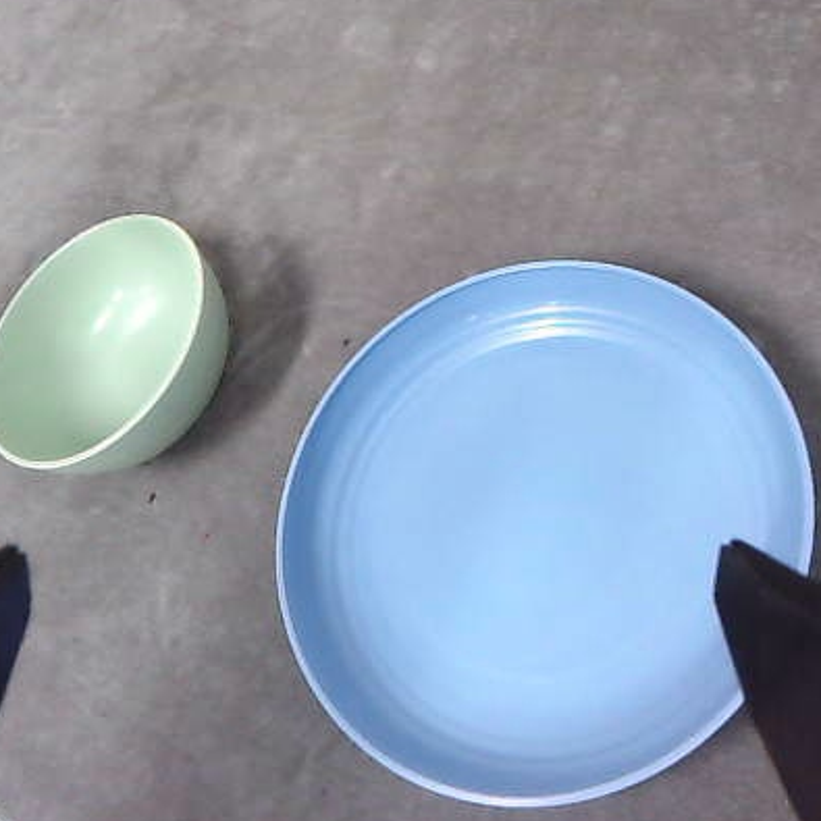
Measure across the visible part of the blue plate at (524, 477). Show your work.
Actual size ≈ 19.6 cm
Opposite edges: (418, 782), (661, 280)
Apparent size = √((661 - 418)² + (782 - 280)²) = 558 px
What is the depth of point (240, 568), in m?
0.412
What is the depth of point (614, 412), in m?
0.363
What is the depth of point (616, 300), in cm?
36.5
